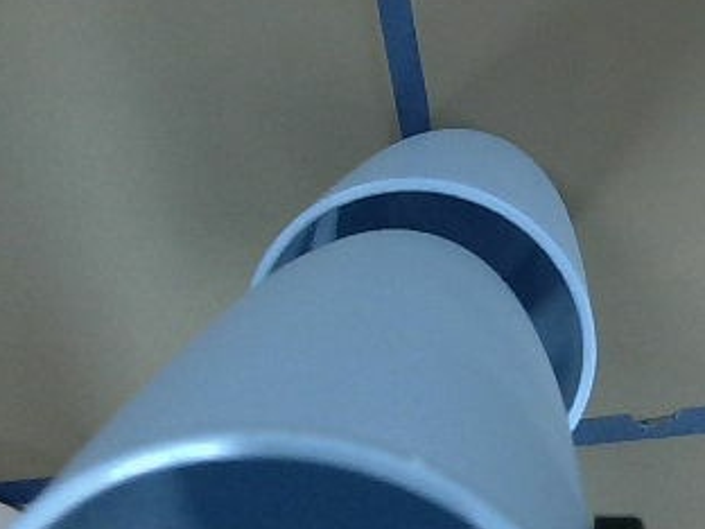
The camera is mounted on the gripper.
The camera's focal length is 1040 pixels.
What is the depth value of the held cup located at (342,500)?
213 mm

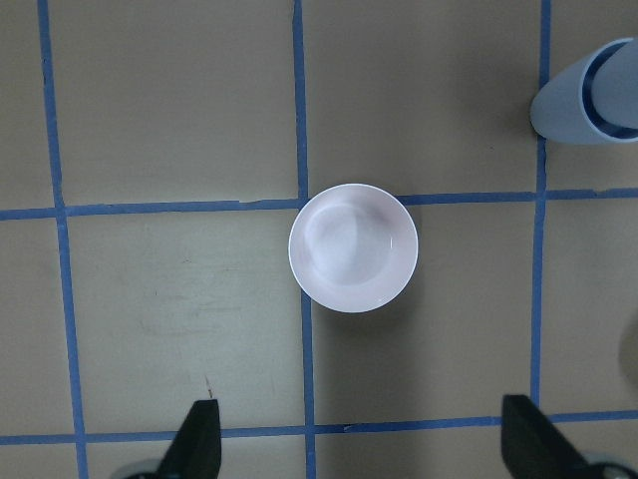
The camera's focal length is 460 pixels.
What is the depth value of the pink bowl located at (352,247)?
466 mm

